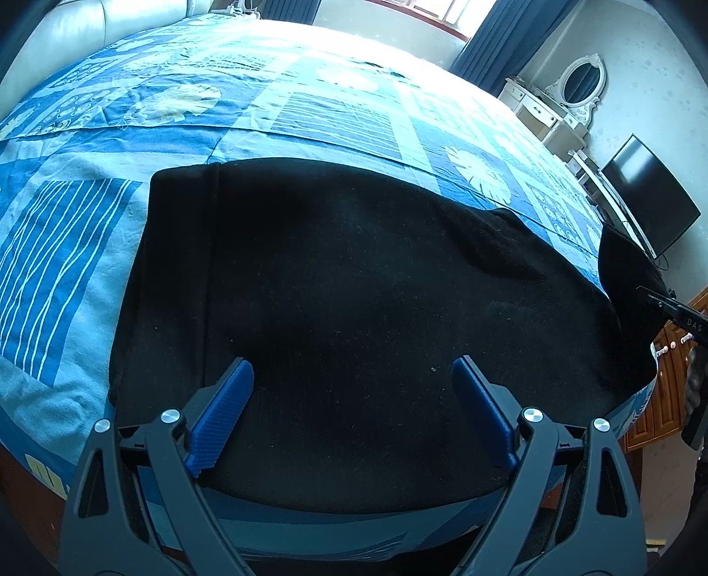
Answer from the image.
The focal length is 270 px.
What depth would a depth sensor at the camera report for the spot at pixel (441, 102)? Give it in cm. Round it. Return JSON.
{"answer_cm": 53}
Are the camera and the spot at pixel (379, 126) separated by more than 10 cm? Return JSON.
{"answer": true}
How far is the spot at pixel (255, 295) from me, looking through this camera? Give it in cm. Round it. Return JSON.
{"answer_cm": 12}
Tell me the distance between the camera and the spot at pixel (350, 82). Give it in cm. Round it. Return JSON.
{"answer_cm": 39}
What is the depth value of the spot at pixel (540, 152)? Give it in cm. Round it. Return JSON.
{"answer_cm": 76}
Could you tell me how far apart the spot at pixel (324, 437) and the spot at pixel (541, 153) really are? Give it in cm. Round it. Return JSON.
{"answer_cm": 112}
Which lies at a shorter distance from the camera: the spot at pixel (324, 437) or the spot at pixel (541, 153)? Return JSON.
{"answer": "spot at pixel (324, 437)"}
Measure the spot at pixel (379, 126) to the spot at pixel (255, 295), straight line. Give it in cm. Round it. Return JSON.
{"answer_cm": 29}
